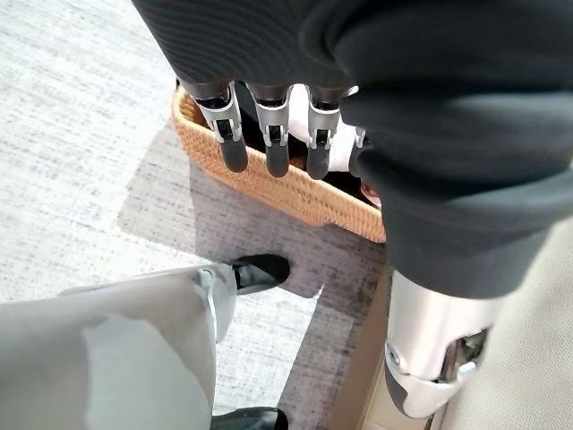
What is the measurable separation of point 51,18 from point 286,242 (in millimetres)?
613

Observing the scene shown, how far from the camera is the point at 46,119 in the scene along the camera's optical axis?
49.1cm

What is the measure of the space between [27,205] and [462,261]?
639 mm

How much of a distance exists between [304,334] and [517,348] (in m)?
0.344

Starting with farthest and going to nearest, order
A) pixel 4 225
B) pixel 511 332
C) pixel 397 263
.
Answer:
pixel 4 225
pixel 511 332
pixel 397 263

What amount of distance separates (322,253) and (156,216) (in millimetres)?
330

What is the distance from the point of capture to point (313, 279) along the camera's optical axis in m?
0.574

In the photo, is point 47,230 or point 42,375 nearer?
point 42,375

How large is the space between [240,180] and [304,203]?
114 millimetres

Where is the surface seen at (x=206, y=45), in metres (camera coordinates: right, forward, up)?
(-0.023, 0.075, 0.050)

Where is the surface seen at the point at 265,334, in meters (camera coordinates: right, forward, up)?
(-0.054, 0.542, -0.198)

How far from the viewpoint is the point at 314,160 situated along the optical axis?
0.572 ft

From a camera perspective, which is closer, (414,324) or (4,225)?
(414,324)

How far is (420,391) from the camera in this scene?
8.1 centimetres

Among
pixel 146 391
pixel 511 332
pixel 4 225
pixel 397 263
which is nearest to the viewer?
pixel 397 263

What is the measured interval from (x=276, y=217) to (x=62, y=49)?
1.649 ft

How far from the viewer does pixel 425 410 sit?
8.8cm

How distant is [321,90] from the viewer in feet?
0.358

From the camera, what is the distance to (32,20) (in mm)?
505

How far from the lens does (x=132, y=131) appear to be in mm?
521

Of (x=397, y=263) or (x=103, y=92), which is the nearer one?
(x=397, y=263)

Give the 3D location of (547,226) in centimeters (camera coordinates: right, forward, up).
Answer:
(4.5, 5.0, 0.1)

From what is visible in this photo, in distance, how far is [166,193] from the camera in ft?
1.710
